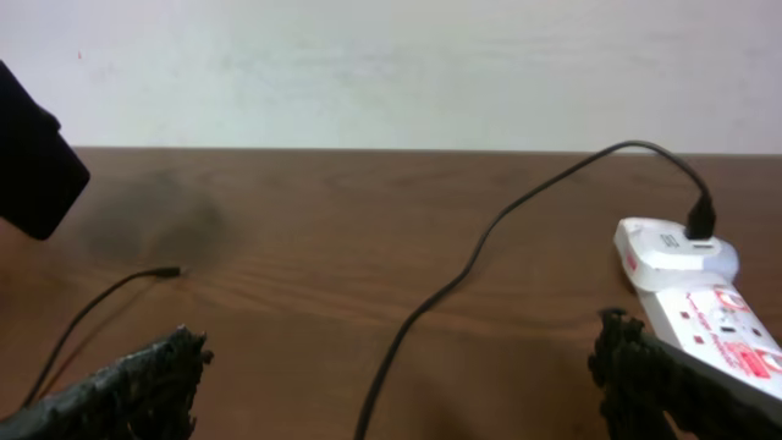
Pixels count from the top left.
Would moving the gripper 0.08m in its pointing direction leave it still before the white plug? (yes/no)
yes
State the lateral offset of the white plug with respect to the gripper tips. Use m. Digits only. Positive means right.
0.210
